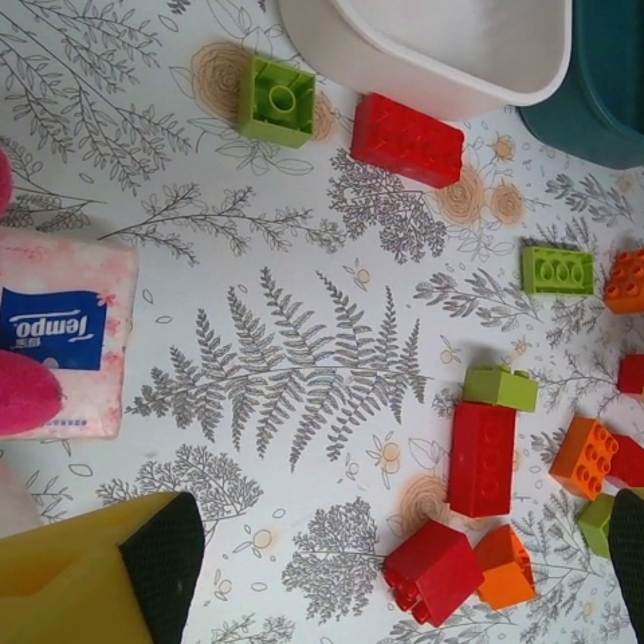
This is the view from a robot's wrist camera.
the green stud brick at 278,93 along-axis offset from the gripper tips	202mm.
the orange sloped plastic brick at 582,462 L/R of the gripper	Right.
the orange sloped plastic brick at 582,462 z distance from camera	357mm.
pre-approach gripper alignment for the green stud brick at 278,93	Left: 58mm; up: 62mm.
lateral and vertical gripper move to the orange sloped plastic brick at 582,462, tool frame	Right: 126mm; down: 170mm.
